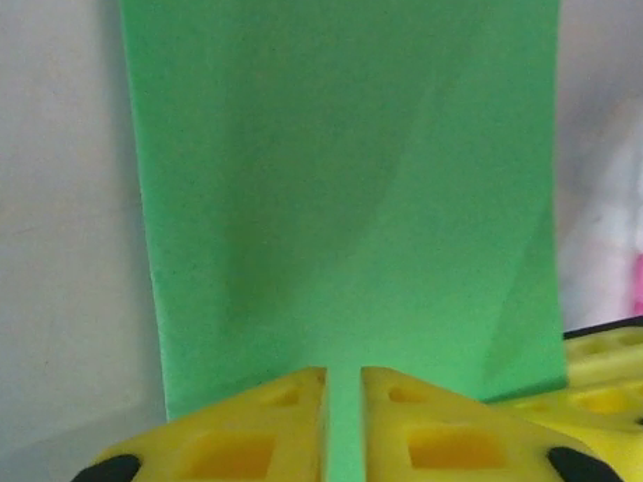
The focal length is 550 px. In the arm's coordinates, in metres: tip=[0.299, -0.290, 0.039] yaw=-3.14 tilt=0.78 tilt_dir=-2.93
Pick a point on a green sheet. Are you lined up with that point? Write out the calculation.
Green sheet: pixel (341, 20)
Going straight down, the gripper lands at: (283, 355)
Error right in the image ≈ 0.015 m
Error up in the image ≈ 0.061 m
Image right, in the arm's axes = (cos(yaw), sin(yaw)) = (cos(-3.14), sin(-3.14)) = (-1.000, -0.002)
Image up, in the arm's axes = (-sin(yaw), cos(yaw)) = (0.002, -1.000)
Move = error right · image right + error up · image up = 0.015 · (-1.000, -0.002) + 0.061 · (0.002, -1.000) = (-0.015, -0.061) m
New position = tip + move = (0.299, -0.290) + (-0.015, -0.061) = (0.284, -0.351) m
Length of the move = √((-0.015)² + (-0.061)²) = 0.063 m
Lined up (within 0.02 m)? 0.063 ≥ 0.02, so no
